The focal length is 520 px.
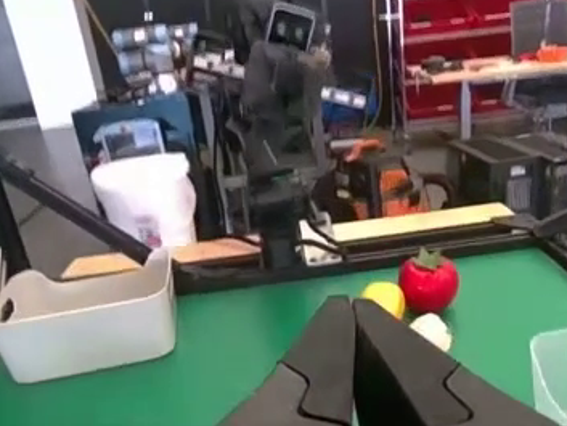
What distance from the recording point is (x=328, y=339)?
0.08m

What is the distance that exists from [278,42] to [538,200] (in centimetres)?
200.7

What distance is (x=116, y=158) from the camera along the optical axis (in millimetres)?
2691

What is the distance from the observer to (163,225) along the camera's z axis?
2391mm

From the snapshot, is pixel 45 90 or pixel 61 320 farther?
pixel 45 90

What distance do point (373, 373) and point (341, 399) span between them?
18mm

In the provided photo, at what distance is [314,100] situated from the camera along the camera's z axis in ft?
1.67

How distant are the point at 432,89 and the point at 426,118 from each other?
234mm

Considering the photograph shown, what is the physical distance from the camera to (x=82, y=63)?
4.18 m

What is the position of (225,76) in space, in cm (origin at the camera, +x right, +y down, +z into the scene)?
(-5.5, -13.1, 51.1)

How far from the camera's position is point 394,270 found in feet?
2.33

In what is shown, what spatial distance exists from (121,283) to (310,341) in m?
0.64

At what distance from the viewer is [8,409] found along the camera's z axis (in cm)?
53.6

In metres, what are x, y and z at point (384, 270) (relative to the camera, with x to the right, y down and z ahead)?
(0.140, 0.080, 0.713)

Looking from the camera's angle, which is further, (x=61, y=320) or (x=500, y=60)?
(x=500, y=60)

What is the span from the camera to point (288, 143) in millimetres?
611

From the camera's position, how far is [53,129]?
4409mm

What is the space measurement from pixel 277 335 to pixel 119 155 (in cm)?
227.8

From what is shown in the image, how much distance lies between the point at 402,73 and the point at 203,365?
13.052 ft

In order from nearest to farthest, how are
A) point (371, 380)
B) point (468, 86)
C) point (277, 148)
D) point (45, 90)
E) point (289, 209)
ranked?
point (371, 380) < point (277, 148) < point (289, 209) < point (468, 86) < point (45, 90)

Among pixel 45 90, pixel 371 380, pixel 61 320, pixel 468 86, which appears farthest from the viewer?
pixel 45 90

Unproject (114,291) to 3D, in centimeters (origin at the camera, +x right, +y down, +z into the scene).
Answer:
(-21.7, 10.2, 67.8)
